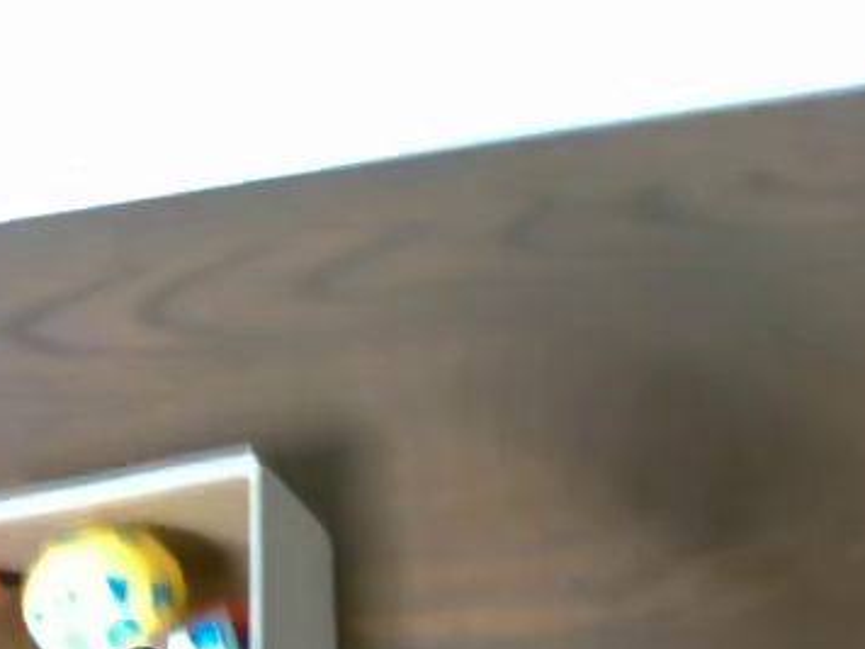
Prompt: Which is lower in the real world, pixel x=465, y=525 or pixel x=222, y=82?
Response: pixel x=465, y=525

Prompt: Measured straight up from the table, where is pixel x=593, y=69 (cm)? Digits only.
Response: 5.4

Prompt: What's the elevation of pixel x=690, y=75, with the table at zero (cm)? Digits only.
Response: 3.7

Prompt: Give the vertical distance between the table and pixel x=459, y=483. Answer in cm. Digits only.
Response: 0.0

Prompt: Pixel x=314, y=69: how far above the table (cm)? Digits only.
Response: 8.5

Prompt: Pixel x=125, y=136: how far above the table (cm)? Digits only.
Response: 6.0

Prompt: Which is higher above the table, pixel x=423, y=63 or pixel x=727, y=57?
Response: pixel x=423, y=63

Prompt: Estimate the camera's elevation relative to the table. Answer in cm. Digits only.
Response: 39.2

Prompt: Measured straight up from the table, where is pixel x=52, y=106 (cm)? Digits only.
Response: 9.1

